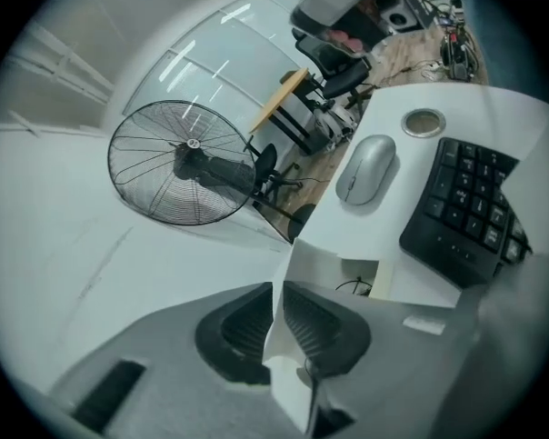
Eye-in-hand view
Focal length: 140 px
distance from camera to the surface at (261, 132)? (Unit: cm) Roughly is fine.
171 cm
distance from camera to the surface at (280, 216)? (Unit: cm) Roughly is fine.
156 cm
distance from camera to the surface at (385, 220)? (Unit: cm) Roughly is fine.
13 cm
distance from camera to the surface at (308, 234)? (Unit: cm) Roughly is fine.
21 cm
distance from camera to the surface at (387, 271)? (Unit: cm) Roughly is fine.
10 cm
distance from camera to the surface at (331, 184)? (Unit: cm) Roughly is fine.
21 cm
